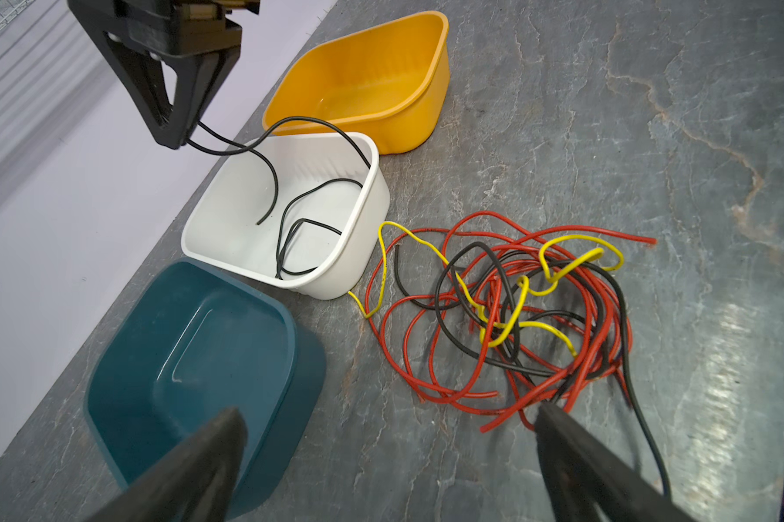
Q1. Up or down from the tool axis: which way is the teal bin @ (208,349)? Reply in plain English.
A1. For pointing at the teal bin @ (208,349), the required vertical shift in the gripper's own frame is down.

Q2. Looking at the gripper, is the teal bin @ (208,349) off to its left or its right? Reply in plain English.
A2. The teal bin @ (208,349) is positioned to the gripper's left.

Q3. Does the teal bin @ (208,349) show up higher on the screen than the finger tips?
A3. Yes.

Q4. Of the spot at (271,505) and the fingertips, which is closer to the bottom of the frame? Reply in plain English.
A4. The spot at (271,505) is nearer the bottom of the frame than the fingertips.

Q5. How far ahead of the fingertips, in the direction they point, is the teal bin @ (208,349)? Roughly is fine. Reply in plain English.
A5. The approach-axis offset between the TCP and the teal bin @ (208,349) is 20 centimetres.

